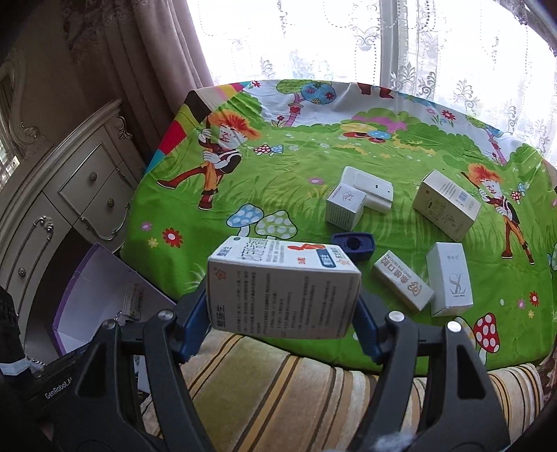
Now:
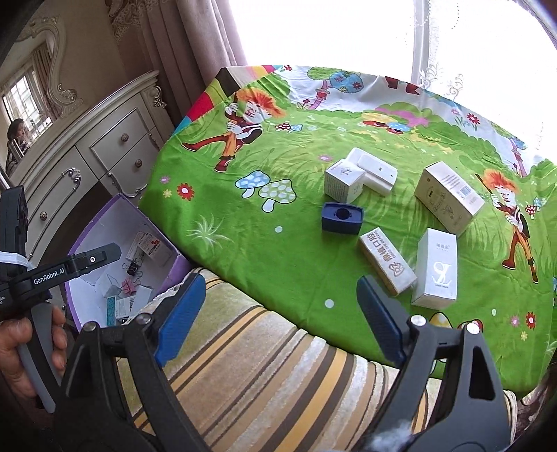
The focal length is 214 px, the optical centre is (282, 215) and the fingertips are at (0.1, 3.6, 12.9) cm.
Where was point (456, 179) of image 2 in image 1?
[452, 186]
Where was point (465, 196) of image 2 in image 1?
[464, 202]
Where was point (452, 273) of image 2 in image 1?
[466, 281]
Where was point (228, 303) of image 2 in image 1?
[259, 364]
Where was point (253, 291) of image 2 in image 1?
[277, 340]
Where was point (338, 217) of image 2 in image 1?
[349, 247]
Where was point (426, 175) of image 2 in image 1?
[425, 188]
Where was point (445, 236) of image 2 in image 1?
[453, 246]
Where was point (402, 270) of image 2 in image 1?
[420, 288]
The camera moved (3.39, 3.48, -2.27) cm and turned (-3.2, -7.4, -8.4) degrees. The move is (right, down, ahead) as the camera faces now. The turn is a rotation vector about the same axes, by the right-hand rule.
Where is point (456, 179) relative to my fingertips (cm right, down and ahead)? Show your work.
In image 1: (452, 186)
Lens distortion: too large to triangulate
Estimated depth: about 21.8 cm
Right of the camera: about 24.0 cm
Down from the camera: about -5.0 cm
Offset = (right, down, depth) - fingertips = (24.0, -5.0, 21.8) - (0.1, 3.6, 12.9) = (23.9, -8.6, 8.9) cm
Is that point where the fingertips would close? no
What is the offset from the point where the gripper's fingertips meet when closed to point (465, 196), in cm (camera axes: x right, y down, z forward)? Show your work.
In image 1: (464, 202)
Lens distortion: too large to triangulate
Estimated depth: about 19.9 cm
Right of the camera: about 23.7 cm
Down from the camera: about -2.4 cm
Offset = (right, down, depth) - fingertips = (23.7, -2.4, 19.9) - (0.1, 3.6, 12.9) = (23.6, -6.0, 7.0) cm
Is that point where the fingertips would close? no
